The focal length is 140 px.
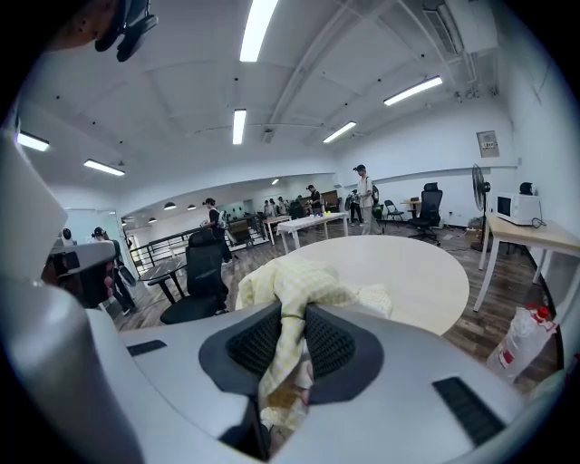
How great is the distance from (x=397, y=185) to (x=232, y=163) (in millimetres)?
6094

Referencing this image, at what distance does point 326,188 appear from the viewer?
7.570 metres

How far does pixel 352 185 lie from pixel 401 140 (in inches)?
114.72

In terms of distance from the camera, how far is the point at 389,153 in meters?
3.804

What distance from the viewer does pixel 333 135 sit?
376.2 centimetres

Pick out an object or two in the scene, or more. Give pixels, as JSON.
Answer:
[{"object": "cloth", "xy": [300, 281]}]

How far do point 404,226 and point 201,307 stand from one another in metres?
5.581

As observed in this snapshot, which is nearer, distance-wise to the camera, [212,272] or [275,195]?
[212,272]

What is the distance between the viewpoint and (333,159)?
6.267 metres

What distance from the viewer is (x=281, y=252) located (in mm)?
3881

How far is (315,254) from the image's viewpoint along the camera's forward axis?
1005mm

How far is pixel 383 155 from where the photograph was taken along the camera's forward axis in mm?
4012

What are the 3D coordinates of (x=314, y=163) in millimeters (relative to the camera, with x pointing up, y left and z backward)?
(3473, -1109, -5909)

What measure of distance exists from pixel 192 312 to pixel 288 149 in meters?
6.256

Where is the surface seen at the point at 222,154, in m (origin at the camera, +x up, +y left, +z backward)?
(3.054, 2.535, -4.263)

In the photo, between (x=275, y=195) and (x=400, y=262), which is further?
(x=275, y=195)

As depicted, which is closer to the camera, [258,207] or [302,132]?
[302,132]

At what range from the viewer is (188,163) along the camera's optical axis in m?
3.807
